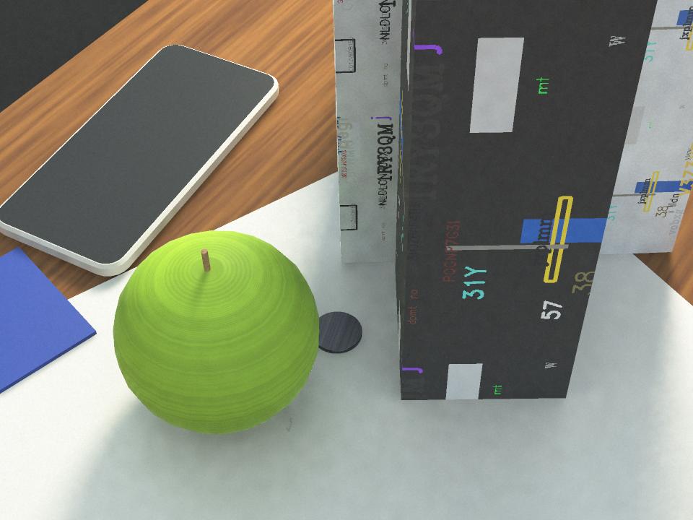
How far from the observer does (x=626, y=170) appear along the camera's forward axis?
0.481 metres

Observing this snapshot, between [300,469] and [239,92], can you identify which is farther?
[239,92]

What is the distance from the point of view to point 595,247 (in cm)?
39.8

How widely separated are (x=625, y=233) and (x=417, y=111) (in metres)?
0.196

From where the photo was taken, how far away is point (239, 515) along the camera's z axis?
1.427 feet

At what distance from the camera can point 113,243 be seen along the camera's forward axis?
521mm

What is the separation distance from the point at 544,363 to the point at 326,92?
0.224 metres

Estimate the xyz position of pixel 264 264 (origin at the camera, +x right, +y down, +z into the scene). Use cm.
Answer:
(-3.1, 0.2, 42.7)

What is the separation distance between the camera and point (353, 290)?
1.674ft

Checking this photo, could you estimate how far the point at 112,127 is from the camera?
575 mm

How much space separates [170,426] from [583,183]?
0.200 m

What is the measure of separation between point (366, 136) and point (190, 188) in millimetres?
121

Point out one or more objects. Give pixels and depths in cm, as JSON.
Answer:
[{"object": "coin", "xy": [338, 332], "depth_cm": 49.2}]

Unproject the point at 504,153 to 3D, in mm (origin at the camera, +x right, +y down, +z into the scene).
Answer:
(52, -35, 364)

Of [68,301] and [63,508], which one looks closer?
[63,508]

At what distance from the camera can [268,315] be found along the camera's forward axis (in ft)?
1.363

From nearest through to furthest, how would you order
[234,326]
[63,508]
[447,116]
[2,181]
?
[447,116]
[234,326]
[63,508]
[2,181]

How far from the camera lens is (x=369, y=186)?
48.4cm
